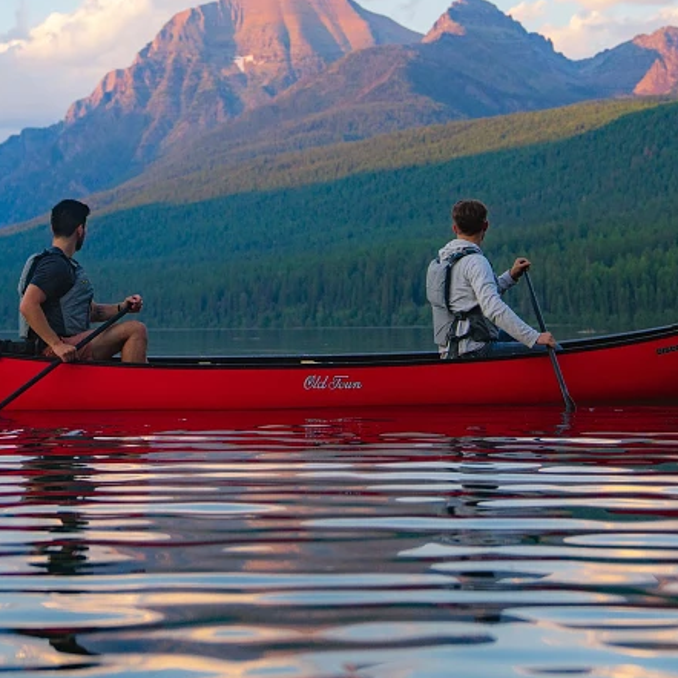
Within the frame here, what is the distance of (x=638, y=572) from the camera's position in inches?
263

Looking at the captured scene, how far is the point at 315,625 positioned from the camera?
5.60m

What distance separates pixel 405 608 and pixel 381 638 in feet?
1.63

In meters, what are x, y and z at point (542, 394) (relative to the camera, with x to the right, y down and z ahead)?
(2.45, 0.68, 16.88)

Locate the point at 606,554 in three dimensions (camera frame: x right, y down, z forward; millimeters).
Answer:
(1370, 1103, 7188)

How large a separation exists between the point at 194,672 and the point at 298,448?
7.91 metres

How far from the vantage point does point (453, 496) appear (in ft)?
31.3

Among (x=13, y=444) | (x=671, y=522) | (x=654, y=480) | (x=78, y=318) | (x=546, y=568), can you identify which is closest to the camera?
(x=546, y=568)

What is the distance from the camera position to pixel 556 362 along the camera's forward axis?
16.4m

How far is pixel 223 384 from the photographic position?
16.7 metres

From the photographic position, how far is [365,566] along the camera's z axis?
6791mm

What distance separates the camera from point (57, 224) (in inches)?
598

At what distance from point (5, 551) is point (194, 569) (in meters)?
1.32

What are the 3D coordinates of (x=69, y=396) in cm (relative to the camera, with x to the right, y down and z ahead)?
(-326, 70, 1679)

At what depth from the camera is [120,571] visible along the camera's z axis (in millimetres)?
6753

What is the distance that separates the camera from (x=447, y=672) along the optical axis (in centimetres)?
490

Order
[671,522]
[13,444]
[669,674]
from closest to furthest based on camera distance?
[669,674]
[671,522]
[13,444]

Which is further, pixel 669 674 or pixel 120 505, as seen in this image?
pixel 120 505

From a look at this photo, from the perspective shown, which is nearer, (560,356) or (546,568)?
(546,568)

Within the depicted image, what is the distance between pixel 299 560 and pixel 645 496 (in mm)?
3370

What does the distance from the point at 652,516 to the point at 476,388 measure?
322 inches

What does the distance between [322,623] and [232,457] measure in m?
6.62

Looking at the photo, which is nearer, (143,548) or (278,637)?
(278,637)
